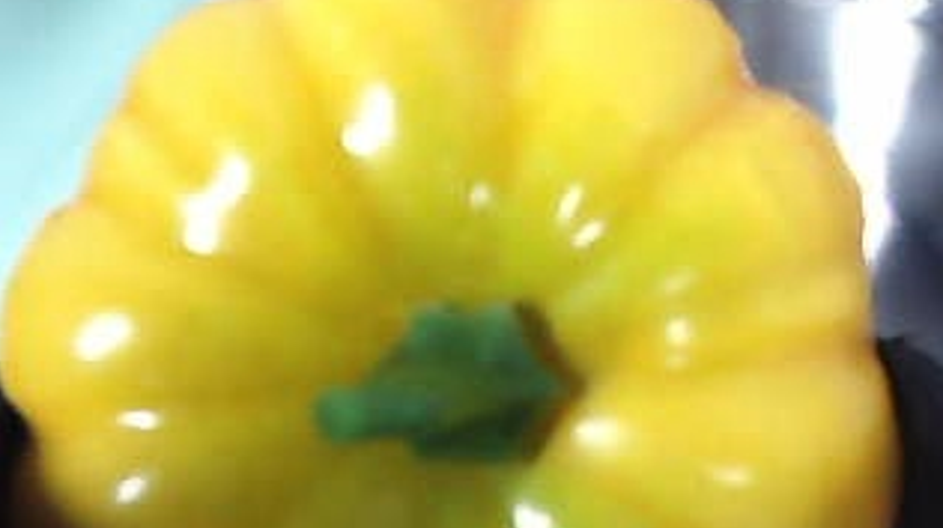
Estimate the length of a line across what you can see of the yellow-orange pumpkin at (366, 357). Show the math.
Real size ≈ 6.8 cm
Opposite edges: (1, 357), (875, 357)
Apparent size = 875 - 1 = 874 px
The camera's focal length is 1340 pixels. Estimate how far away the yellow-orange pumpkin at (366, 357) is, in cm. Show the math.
Depth = focal length · real size / apparent size = 1340 · 6.8 / 874 = 10.4 cm
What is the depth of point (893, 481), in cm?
10.7
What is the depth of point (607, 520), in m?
0.10
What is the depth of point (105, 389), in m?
0.10
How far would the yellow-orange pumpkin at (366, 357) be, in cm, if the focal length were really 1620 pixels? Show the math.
Depth = focal length · real size / apparent size = 1620 · 6.8 / 874 = 12.6 cm
